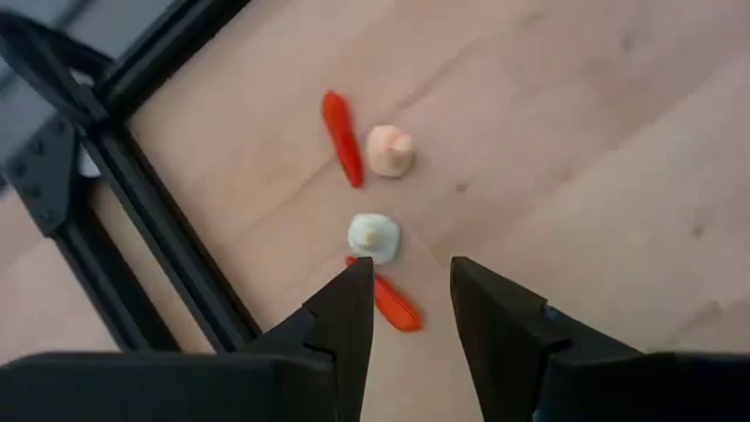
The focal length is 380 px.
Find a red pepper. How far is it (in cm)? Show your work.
Pixel: (334, 110)
Edge pixels: (329, 90), (353, 187)
Apparent size = √((353 − 329)² + (187 − 90)²) = 100 px
Real size ≈ 5.7 cm
Distance = focal length × real size / apparent size = 380 × 5.7 / 100 = 21.7 cm
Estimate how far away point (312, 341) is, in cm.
6.1
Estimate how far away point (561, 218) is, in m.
0.20
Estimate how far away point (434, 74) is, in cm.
21.1
